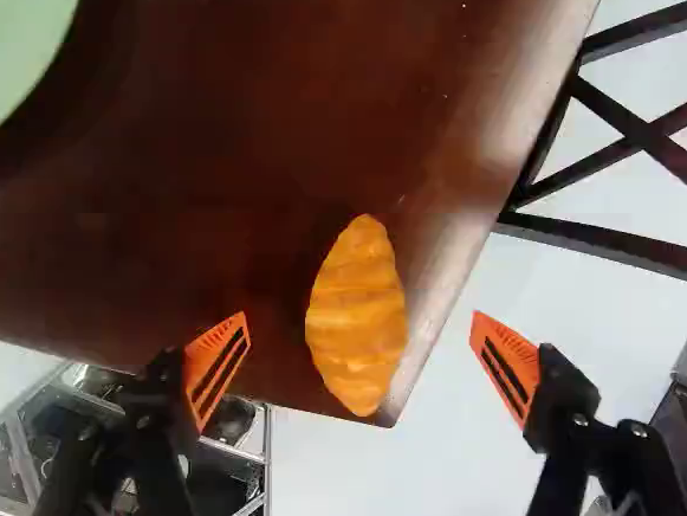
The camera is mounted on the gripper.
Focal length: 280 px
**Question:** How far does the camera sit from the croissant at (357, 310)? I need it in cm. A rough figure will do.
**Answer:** Approximately 16 centimetres.

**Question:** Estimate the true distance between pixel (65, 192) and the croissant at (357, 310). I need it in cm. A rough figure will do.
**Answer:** Around 17 centimetres.

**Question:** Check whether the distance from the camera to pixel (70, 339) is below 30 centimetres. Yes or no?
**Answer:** yes

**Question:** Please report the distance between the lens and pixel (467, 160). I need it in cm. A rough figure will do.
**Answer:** Roughly 21 centimetres from the viewpoint.

